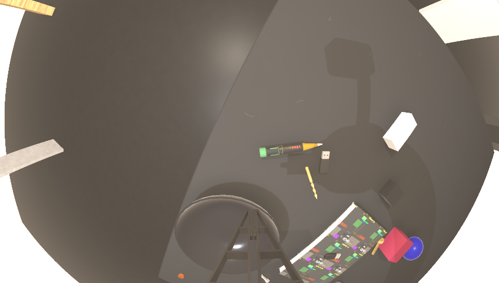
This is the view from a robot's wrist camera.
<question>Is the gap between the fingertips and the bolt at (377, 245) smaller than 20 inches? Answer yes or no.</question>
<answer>yes</answer>
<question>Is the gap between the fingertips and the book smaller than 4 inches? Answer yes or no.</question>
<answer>no</answer>
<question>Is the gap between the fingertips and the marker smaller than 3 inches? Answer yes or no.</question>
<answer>no</answer>
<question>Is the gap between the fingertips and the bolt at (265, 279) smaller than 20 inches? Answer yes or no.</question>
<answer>yes</answer>
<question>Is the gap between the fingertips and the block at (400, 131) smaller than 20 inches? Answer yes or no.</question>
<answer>yes</answer>
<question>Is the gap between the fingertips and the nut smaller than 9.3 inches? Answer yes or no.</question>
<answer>no</answer>
